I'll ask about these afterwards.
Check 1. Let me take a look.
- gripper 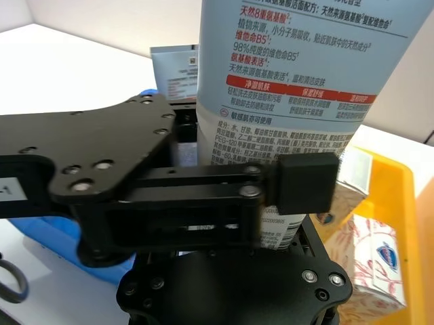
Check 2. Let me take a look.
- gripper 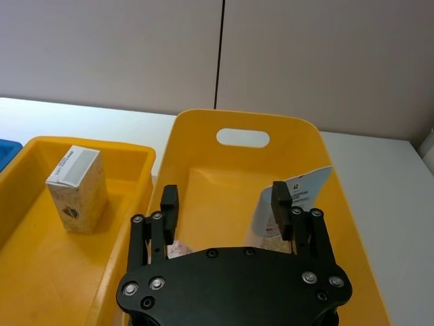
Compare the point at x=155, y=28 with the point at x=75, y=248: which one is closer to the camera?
The point at x=75, y=248
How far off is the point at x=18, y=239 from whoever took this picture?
33.0 centimetres
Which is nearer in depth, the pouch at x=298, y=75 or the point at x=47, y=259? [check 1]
The pouch at x=298, y=75
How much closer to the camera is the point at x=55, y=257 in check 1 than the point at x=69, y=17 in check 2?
14.4 centimetres
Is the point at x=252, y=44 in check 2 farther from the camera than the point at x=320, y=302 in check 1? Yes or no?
Yes
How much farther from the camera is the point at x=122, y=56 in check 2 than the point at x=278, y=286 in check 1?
35.3 centimetres
